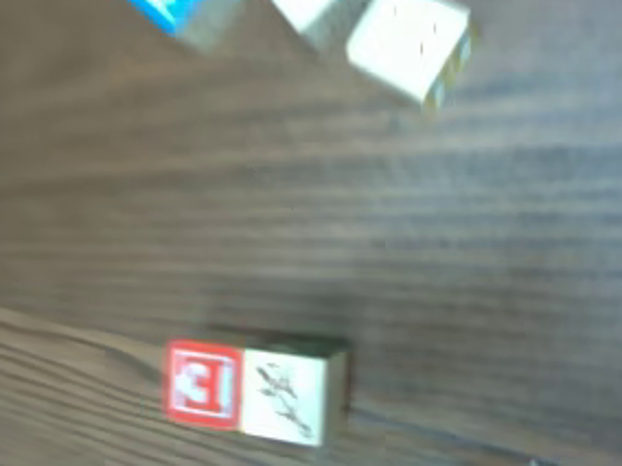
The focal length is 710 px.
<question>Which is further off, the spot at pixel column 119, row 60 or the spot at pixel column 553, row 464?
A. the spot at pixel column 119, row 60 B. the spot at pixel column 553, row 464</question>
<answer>A</answer>
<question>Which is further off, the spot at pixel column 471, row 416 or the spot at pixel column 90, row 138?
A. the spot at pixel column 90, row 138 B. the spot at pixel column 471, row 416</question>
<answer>A</answer>
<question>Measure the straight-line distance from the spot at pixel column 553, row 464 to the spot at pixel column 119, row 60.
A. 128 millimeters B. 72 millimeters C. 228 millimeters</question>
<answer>C</answer>
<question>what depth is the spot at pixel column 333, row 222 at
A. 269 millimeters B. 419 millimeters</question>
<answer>A</answer>
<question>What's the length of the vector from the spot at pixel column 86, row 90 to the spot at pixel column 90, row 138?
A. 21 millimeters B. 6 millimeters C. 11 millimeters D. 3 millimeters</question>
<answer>A</answer>
